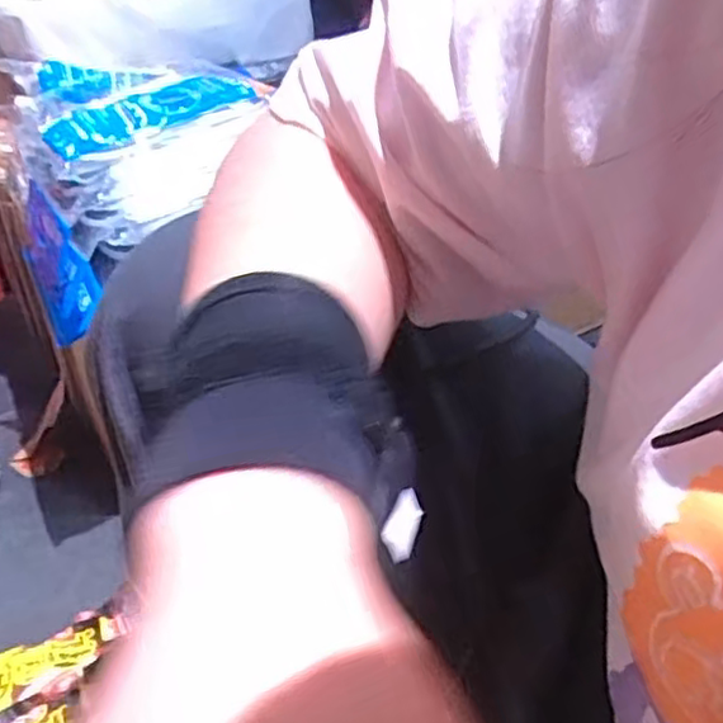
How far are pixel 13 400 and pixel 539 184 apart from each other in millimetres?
1018

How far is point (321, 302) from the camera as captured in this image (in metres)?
0.256

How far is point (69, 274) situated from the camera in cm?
69.7

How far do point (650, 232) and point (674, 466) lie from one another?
0.069 meters

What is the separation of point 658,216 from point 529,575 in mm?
215

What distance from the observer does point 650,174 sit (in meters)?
0.217

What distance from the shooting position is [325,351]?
0.237m

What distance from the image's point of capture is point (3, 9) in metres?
0.899

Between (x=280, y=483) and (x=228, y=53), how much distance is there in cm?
94.3

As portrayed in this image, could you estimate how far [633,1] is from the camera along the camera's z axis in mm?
197

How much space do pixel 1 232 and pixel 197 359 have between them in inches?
33.04

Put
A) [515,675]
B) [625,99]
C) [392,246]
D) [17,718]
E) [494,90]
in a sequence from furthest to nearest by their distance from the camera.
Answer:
[17,718]
[515,675]
[392,246]
[494,90]
[625,99]

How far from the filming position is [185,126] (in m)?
0.715

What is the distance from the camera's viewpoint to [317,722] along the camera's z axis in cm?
14.0

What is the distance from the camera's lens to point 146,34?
0.975 m

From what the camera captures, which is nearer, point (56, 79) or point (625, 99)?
point (625, 99)

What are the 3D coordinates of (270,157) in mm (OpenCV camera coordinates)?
(-37, -84, 324)

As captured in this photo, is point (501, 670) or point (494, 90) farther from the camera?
point (501, 670)

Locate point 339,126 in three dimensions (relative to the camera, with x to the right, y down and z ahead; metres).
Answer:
(-0.008, -0.091, 0.303)

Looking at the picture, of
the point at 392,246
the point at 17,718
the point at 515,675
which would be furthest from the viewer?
the point at 17,718

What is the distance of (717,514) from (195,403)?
14.3cm

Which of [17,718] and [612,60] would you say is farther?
[17,718]

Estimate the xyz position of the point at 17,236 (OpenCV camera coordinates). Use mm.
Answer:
(-390, -144, 923)
